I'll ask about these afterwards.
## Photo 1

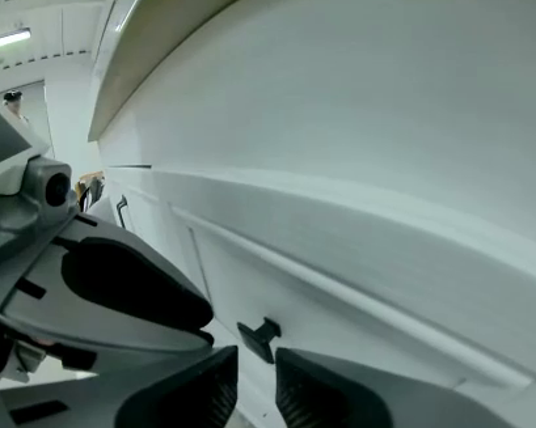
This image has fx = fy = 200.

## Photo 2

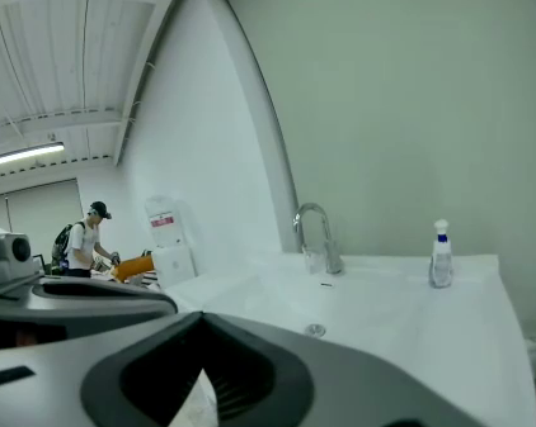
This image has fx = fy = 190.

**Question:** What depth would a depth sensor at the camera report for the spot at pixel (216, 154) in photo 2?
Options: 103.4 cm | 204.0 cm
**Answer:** 103.4 cm

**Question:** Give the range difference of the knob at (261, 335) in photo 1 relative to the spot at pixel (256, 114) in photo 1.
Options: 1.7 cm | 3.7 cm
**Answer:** 3.7 cm

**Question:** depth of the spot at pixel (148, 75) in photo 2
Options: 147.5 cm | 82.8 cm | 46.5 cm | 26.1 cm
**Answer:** 147.5 cm

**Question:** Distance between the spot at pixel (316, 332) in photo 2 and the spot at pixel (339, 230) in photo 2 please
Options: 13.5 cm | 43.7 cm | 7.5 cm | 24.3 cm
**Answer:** 43.7 cm

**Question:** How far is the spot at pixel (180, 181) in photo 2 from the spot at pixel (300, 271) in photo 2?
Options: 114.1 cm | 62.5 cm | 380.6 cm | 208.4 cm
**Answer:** 114.1 cm

